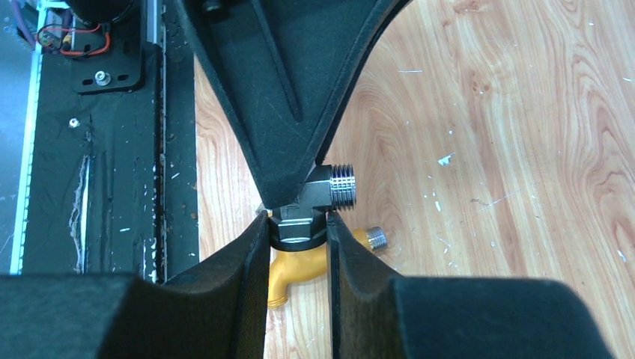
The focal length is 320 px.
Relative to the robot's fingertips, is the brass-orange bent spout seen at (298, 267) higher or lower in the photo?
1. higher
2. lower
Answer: 2.
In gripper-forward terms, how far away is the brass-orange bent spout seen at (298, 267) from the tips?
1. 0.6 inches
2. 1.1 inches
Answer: 2.
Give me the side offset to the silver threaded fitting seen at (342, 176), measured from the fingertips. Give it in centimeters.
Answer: 1.7 centimeters to the right
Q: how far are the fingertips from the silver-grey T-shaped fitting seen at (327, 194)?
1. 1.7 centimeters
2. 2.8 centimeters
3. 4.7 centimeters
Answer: 2.
